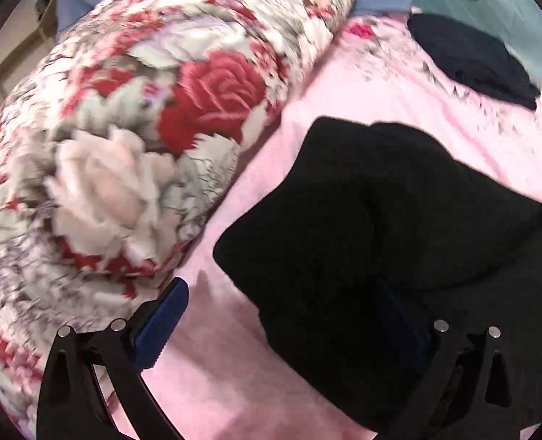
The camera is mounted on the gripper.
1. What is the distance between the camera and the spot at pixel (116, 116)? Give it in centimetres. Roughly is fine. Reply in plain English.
8 centimetres or so.
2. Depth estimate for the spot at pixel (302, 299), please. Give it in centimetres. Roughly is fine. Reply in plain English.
The camera is 11 centimetres from the spot at pixel (302, 299).
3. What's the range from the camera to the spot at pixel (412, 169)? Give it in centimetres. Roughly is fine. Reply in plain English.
11 centimetres or so.
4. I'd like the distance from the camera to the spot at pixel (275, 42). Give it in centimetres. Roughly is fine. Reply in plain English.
Depth: 13 centimetres.
